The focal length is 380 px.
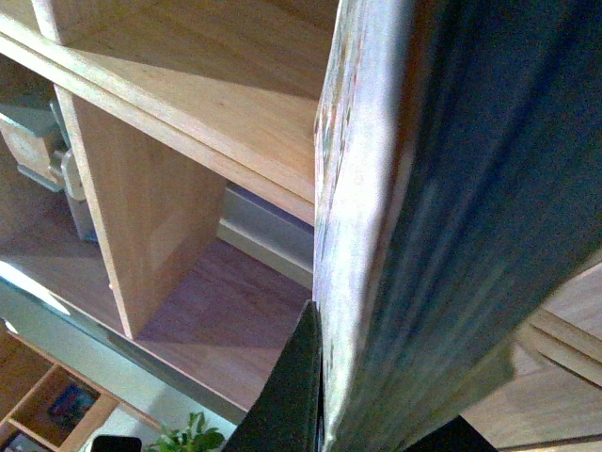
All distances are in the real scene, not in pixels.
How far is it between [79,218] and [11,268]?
0.548ft

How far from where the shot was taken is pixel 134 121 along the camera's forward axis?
0.255m

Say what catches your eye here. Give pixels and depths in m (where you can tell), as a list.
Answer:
- light-wood shelf [225, 84]: 0.264 m
- upright panel [121, 198]: 0.402 m
- blurred book [376, 187]

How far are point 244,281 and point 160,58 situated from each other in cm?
61.6

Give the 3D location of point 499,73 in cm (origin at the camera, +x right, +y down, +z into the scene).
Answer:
(3.1, -2.4, 5.7)

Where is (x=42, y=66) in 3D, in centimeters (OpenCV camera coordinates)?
(-17.9, -11.4, 25.7)

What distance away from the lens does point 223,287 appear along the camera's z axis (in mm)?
806

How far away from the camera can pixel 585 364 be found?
0.238 m

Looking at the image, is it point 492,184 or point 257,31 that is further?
point 257,31

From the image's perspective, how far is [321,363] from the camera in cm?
8.5

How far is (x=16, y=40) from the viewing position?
25.6 centimetres

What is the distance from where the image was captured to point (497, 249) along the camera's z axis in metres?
0.065

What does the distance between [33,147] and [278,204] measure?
0.405 m

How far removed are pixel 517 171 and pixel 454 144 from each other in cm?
1.2

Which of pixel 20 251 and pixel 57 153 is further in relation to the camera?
pixel 20 251

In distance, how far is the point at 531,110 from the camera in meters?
0.059

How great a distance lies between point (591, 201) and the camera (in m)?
0.065

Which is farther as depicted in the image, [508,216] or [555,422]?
[555,422]
